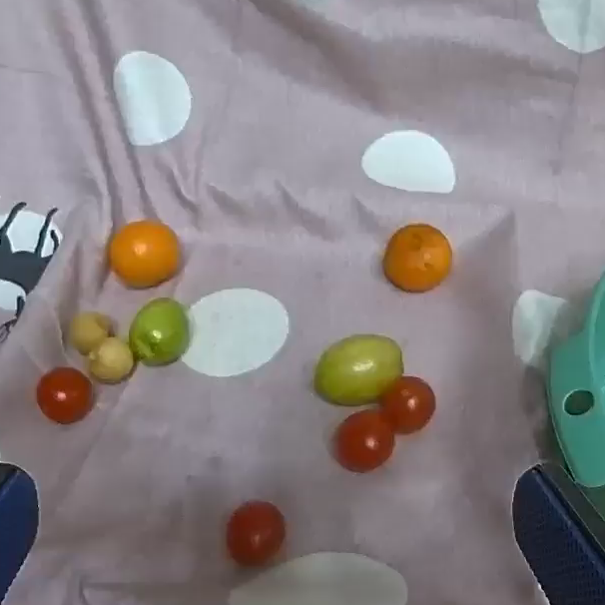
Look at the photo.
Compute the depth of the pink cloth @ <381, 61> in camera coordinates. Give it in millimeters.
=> Roughly 402mm
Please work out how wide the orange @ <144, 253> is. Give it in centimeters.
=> Roughly 4.8cm
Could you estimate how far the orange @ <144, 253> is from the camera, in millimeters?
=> Roughly 373mm
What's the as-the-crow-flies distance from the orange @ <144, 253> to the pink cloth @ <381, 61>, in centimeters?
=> Roughly 20.8cm
